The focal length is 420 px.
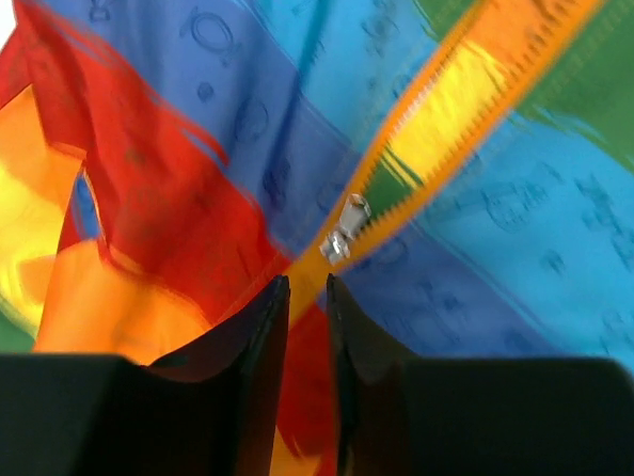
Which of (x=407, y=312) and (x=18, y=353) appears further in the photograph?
(x=407, y=312)

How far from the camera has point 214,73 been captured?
0.159 m

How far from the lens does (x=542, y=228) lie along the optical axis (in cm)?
14.3

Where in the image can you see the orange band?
(453, 89)

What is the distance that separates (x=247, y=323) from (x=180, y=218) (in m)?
0.091

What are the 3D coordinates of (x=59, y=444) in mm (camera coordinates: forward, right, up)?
(30, -18, -15)

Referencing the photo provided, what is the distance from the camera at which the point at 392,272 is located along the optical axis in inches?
6.79

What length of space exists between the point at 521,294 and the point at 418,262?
0.039 metres

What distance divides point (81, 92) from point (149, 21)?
0.039 m

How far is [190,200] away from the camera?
17.3cm

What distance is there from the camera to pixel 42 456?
0.097 ft

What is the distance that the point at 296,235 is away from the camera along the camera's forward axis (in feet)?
0.602

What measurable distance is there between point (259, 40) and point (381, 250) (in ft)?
0.312

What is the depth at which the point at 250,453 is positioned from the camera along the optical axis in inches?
2.90

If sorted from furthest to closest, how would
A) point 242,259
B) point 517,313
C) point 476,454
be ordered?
point 242,259 → point 517,313 → point 476,454

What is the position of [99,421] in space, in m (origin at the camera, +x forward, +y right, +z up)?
(0.031, -0.016, -0.014)

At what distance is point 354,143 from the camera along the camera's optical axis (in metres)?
0.166

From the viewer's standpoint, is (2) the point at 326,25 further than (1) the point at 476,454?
Yes
